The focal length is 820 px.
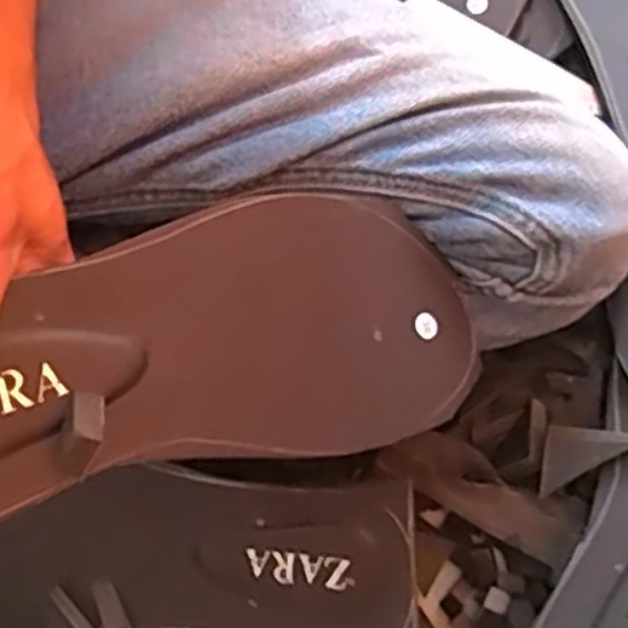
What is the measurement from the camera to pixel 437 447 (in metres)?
0.41

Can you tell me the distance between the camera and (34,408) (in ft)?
0.85

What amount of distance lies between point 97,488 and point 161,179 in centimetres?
14.4

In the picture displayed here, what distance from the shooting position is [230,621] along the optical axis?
0.38 m

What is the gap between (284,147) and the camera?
0.35m

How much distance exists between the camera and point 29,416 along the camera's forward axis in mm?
258

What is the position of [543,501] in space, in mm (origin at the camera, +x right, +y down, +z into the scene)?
(111, 90, 413)

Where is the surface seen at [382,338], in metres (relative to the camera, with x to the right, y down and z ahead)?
(0.028, 0.009, 0.336)

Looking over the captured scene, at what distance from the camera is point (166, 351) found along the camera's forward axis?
0.29m

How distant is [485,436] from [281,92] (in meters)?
0.20

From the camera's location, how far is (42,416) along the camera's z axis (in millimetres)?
261

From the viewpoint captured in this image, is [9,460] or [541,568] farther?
[541,568]

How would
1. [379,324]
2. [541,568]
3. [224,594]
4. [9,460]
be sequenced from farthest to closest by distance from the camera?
1. [541,568]
2. [224,594]
3. [379,324]
4. [9,460]

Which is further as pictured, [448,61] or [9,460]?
[448,61]

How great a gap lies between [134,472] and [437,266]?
0.17 m

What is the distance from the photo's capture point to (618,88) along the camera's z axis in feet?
1.34

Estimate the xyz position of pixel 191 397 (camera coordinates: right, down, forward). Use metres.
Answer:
(-0.043, 0.029, 0.288)

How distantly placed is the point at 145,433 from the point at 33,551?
14.3 centimetres

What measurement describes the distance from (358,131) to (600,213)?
0.351 ft

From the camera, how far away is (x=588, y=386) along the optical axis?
424mm

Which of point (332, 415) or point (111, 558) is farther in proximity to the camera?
point (111, 558)

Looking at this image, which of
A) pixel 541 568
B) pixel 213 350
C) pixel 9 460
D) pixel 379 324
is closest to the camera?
pixel 9 460

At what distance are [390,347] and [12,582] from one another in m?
0.21
